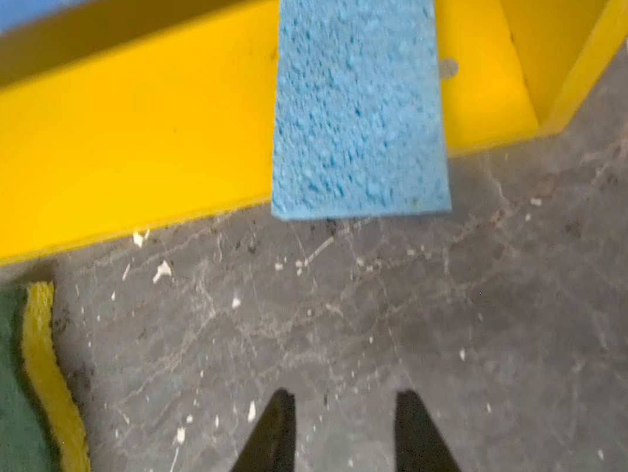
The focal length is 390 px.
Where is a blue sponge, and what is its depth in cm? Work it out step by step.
Position in the image: (360, 158)
Opposite edges: (276, 87), (437, 74)
Apparent size = √((437 - 276)² + (87 - 74)²) = 162 px
Actual size ≈ 7.3 cm
Depth = focal length × actual size / apparent size = 390 × 7.3 / 162 = 17.6 cm
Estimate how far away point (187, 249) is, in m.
0.204
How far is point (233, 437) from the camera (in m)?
0.175
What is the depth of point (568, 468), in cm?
14.3
